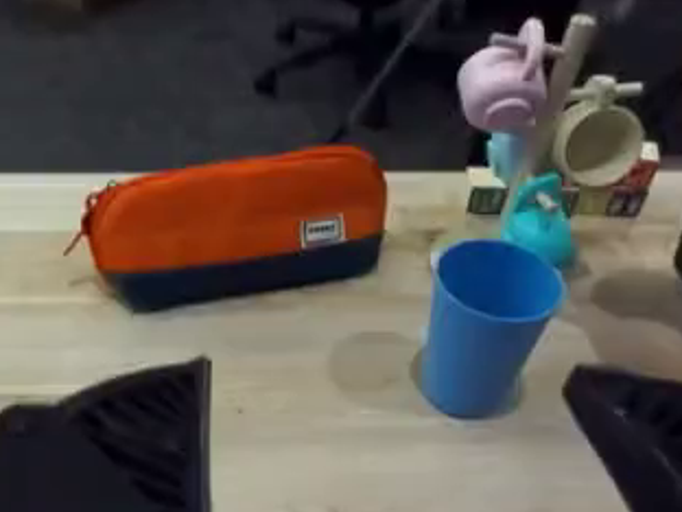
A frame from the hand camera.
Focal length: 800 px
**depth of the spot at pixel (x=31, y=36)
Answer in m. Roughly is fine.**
3.0 meters

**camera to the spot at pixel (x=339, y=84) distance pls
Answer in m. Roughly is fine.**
2.9 meters

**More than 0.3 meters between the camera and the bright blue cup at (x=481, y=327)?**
yes

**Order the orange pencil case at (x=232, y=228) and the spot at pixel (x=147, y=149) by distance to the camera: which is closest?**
the orange pencil case at (x=232, y=228)

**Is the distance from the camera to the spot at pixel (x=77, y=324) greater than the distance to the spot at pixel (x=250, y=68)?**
no

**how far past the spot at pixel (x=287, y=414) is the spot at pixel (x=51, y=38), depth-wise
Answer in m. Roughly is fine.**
2.5 meters

